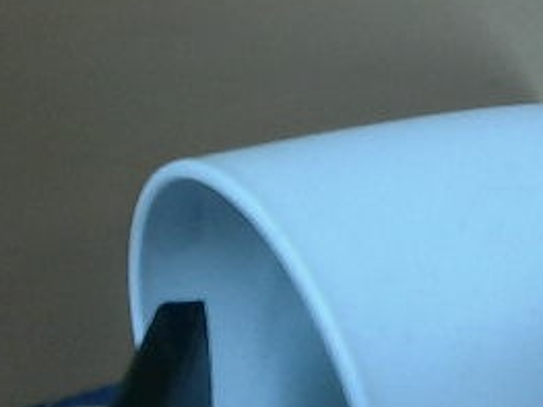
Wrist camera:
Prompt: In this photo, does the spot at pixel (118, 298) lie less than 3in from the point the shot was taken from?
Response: no

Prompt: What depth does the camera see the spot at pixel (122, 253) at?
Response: ~184mm

